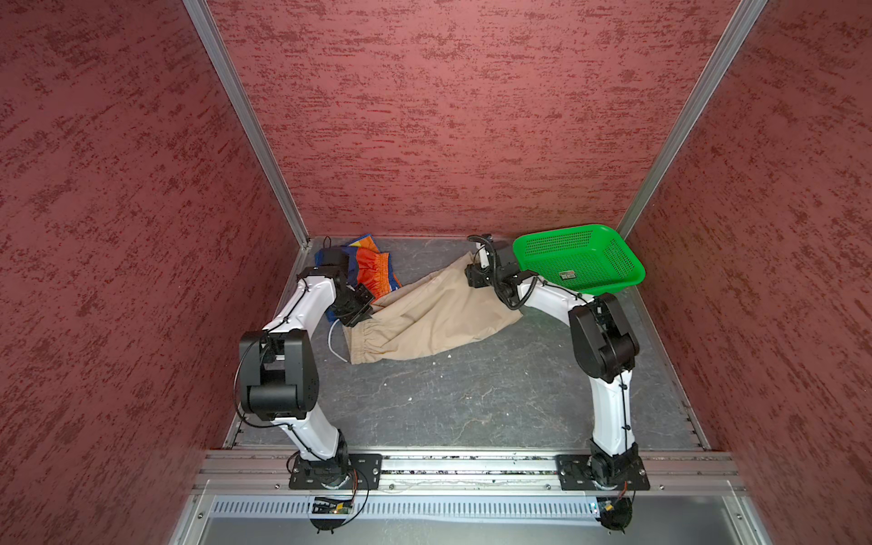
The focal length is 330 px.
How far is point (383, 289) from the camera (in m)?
1.029
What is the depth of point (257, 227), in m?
0.981
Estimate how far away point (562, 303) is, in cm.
62.1
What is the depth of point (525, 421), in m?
0.833
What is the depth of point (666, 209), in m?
1.021
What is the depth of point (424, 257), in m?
1.187
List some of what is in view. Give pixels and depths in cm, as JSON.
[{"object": "white perforated vent strip", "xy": [405, 509], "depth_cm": 71.3}, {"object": "aluminium front rail", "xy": [719, 471], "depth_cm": 77.6}]
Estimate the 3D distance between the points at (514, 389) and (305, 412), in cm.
56.4
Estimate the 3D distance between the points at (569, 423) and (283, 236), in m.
1.063
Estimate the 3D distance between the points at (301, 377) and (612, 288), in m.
0.833
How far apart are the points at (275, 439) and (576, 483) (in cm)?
71.2
